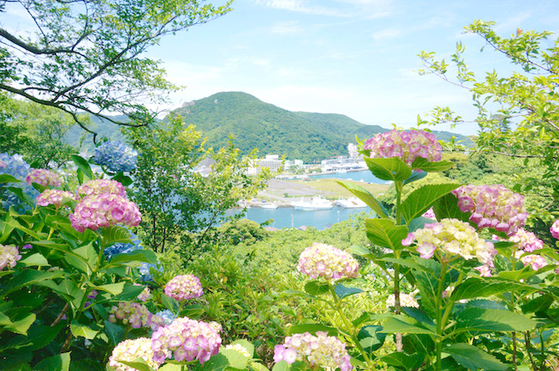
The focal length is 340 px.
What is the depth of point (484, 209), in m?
0.76
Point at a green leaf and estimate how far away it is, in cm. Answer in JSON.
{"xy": [487, 288], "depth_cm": 62.9}
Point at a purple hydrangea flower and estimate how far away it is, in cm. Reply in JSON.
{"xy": [186, 341], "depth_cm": 73.5}
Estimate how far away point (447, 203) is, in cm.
81.4
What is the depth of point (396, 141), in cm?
83.8
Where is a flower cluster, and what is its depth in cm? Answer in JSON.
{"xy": [451, 240], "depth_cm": 63.0}
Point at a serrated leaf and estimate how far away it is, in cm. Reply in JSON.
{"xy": [492, 320], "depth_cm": 62.1}
